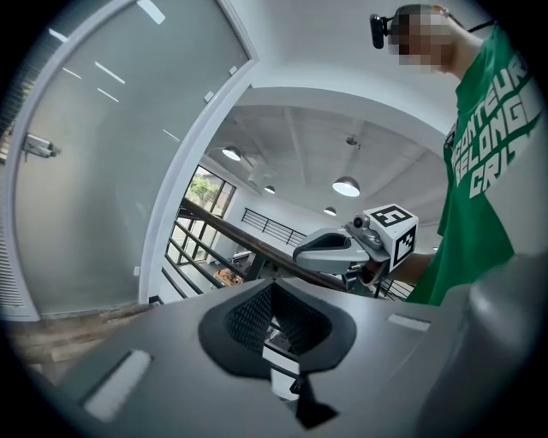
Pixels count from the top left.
closest between point (342, 180) and point (338, 110) = point (338, 110)
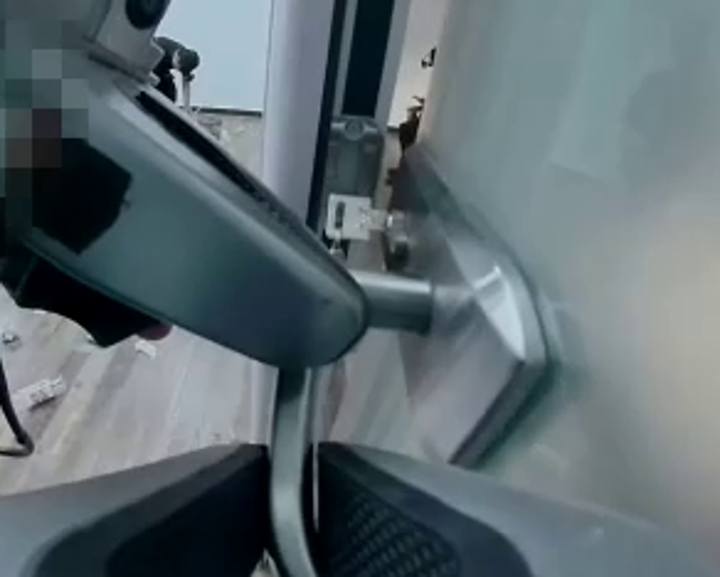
closest between point (287, 548) and point (188, 230) = point (188, 230)
